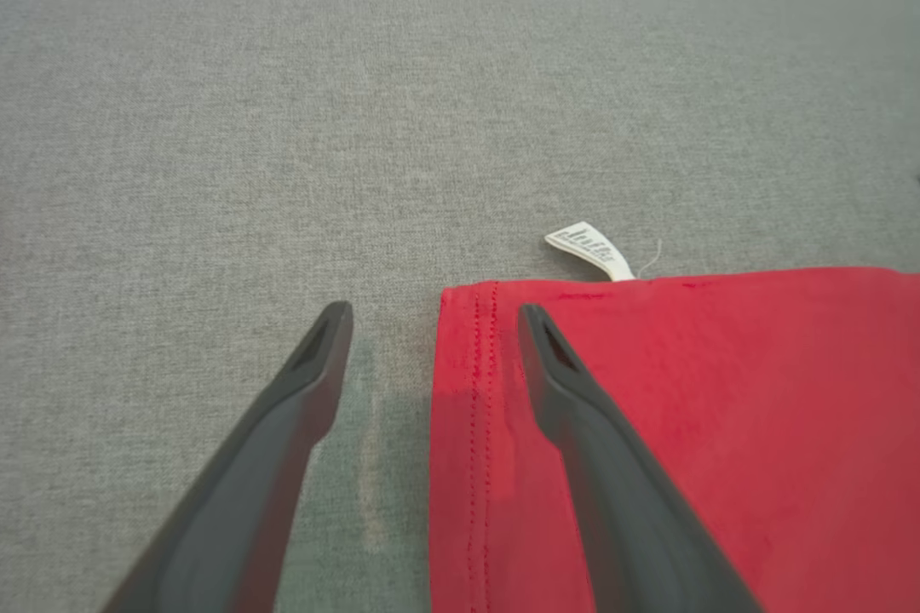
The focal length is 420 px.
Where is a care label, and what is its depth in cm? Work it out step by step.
Location: (576, 239)
Endpoints: (561, 230), (629, 269)
Span in pixels = sqrt((629 - 561)**2 + (269 - 230)**2) = 78 px
Actual span ~ 3.0 cm
Distance from the camera = focal length * actual span / span in pixels = 420 * 3.0 / 78 = 16.2 cm
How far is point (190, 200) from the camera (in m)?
0.156
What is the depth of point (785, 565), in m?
0.130
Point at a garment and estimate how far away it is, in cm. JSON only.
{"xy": [780, 375], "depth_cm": 15.2}
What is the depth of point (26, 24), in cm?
18.8
